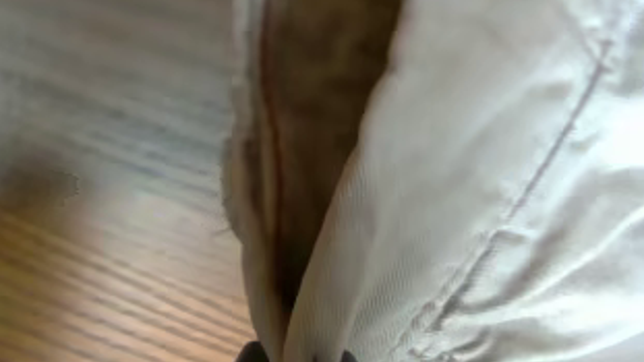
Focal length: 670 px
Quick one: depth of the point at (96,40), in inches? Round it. 7
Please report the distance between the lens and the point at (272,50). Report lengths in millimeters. 194
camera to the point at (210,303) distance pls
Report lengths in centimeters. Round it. 24
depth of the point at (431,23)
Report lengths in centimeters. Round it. 19
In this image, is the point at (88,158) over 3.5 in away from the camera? Yep.
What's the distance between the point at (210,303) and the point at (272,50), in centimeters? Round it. 10
